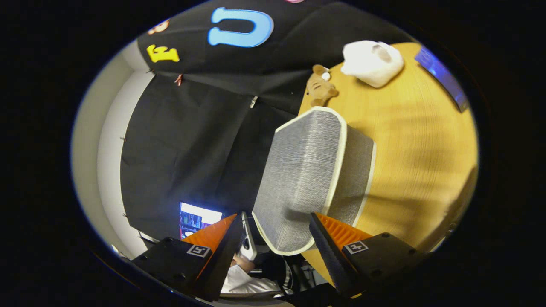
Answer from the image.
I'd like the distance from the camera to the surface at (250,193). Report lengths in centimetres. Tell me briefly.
Its depth is about 106.5 cm.

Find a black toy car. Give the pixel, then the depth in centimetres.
I can't answer that: there isn't a black toy car in the photo.

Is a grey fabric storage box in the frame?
Yes.

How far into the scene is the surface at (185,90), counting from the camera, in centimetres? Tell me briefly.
Its depth is about 86.6 cm.

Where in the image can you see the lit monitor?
(197,218)

